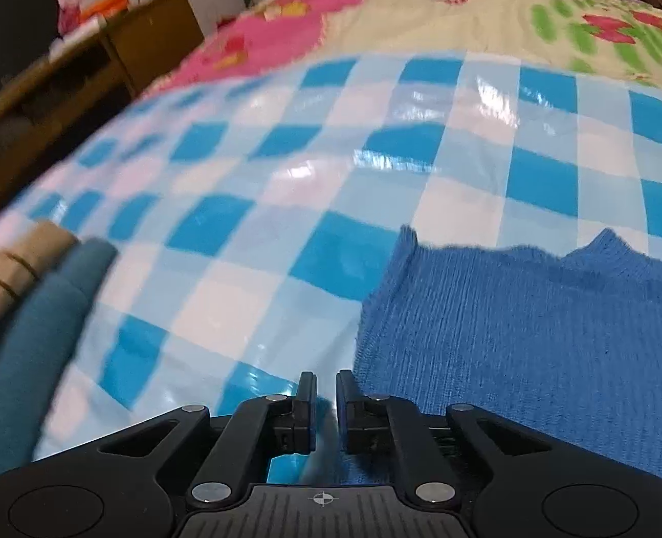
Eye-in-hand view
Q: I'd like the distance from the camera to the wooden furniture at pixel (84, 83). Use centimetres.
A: 85.0 centimetres.
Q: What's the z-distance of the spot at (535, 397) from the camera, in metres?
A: 0.140 metres.
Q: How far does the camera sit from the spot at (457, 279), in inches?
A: 7.7 inches.
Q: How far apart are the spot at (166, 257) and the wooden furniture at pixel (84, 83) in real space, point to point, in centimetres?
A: 100.5 centimetres.
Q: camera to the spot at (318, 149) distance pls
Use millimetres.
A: 293 millimetres.
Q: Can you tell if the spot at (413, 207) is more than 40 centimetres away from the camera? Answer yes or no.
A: No.
